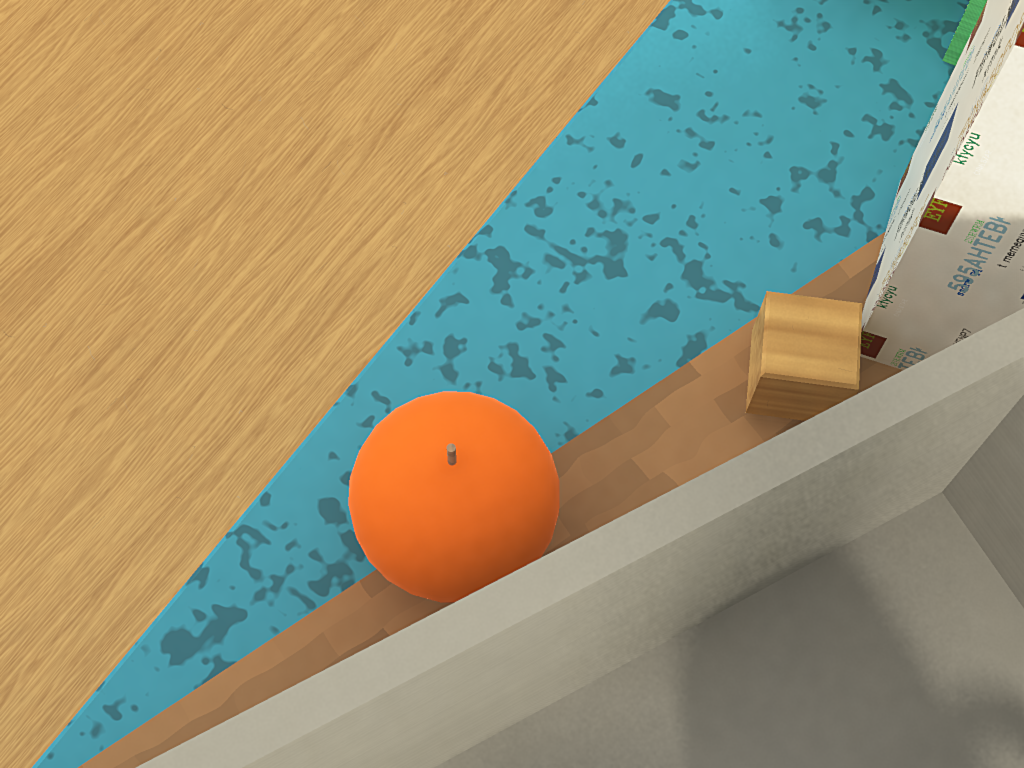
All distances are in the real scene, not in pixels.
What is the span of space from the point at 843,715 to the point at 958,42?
0.821 ft

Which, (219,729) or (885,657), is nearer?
(219,729)

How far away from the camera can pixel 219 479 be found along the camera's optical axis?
4.693ft

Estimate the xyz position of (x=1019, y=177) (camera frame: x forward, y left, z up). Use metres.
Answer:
(0.365, -0.131, 0.053)

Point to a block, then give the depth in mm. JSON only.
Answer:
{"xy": [803, 355], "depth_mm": 440}

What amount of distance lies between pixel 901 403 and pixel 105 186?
4.494 feet

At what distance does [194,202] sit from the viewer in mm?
1565

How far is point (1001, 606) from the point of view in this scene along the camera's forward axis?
0.436 m

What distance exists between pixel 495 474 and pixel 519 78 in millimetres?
1302

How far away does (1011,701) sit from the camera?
0.424 meters

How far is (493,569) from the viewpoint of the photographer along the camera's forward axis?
0.399m

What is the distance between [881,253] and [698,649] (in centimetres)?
15.2

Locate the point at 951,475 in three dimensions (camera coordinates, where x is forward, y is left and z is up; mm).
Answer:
(434, -135, -28)

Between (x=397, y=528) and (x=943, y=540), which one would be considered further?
(x=943, y=540)

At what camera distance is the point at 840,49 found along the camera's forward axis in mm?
529

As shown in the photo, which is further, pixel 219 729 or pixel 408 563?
pixel 408 563

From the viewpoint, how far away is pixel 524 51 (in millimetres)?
1656

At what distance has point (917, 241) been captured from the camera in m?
0.405
